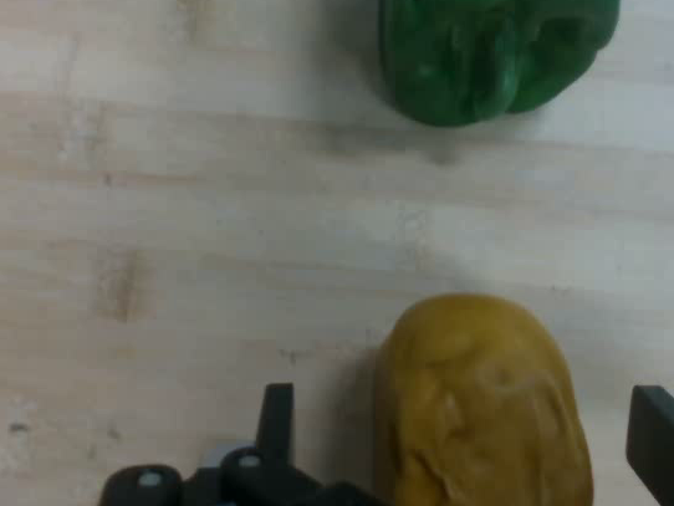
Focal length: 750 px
**How much is the distance from the yellow-brown potato near (485,407) to the point at (296,281)? No need to be exact. Write numbers in words.**
eight centimetres

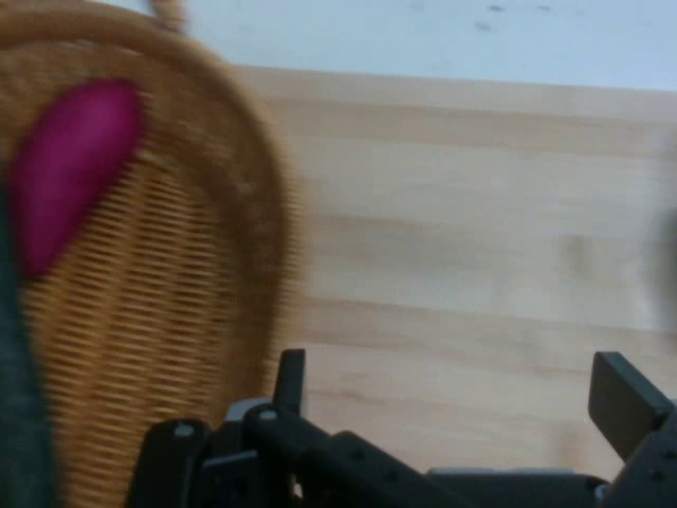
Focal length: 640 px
**How much is the distance from the board near (465,243) to the point at (636,287)? No need to be exact. Write numbers in words.**
nine centimetres

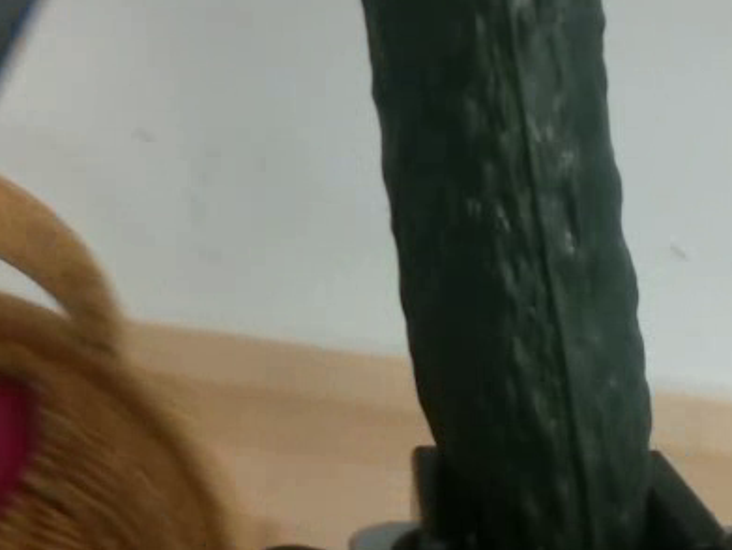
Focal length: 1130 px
**How much is the distance from the cucumber near (515,268) to the point at (107,107)? No need to be exact. Write numbers in words.**
thirty-seven centimetres

